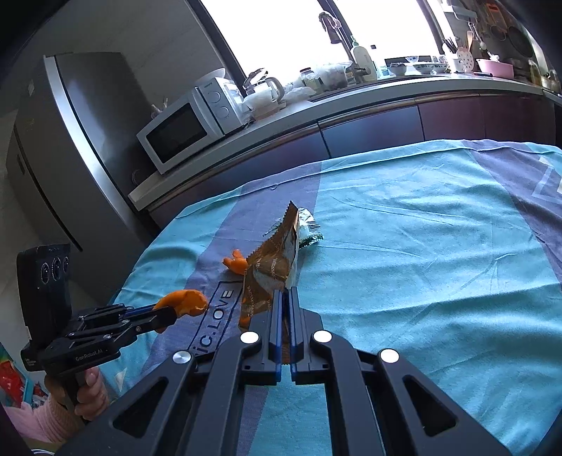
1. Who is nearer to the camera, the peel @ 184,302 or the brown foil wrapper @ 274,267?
The brown foil wrapper
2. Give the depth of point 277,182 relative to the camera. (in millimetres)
384 millimetres
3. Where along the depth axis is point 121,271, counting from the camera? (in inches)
33.9 inches
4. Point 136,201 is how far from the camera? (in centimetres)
71.7 centimetres
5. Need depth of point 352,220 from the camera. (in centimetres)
23.1 centimetres
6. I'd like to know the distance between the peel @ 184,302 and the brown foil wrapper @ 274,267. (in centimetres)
9.0 centimetres
